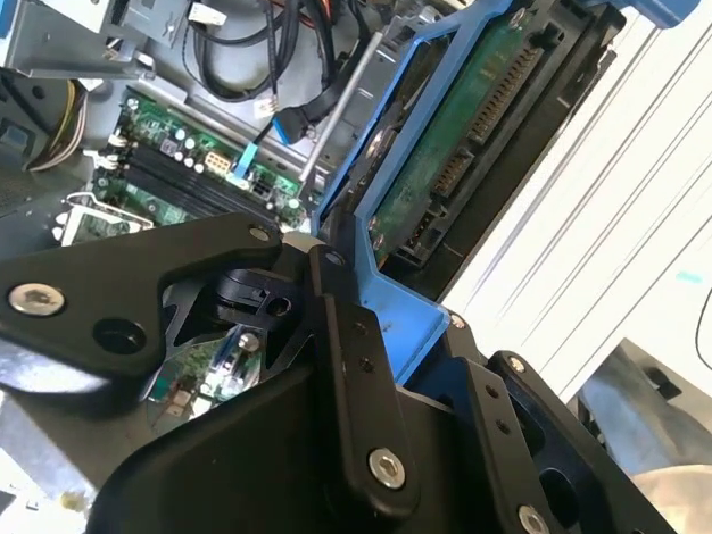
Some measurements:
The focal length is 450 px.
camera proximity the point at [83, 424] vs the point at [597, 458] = The point at [83, 424]
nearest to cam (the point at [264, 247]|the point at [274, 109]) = The point at [264, 247]
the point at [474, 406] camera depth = 88 mm
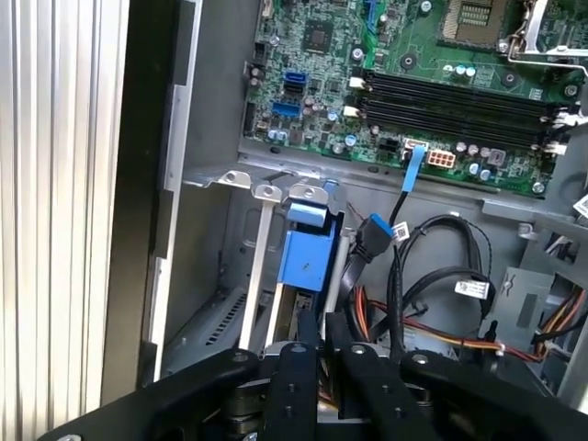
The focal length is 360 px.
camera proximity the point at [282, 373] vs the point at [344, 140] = The point at [282, 373]
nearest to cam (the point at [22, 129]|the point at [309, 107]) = The point at [309, 107]
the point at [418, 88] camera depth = 275 mm
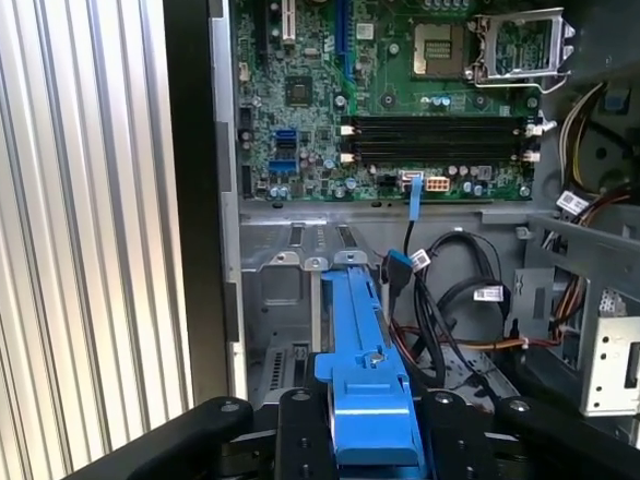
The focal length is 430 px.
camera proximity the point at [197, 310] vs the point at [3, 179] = The point at [197, 310]
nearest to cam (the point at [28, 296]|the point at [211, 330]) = The point at [211, 330]
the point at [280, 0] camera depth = 325 mm
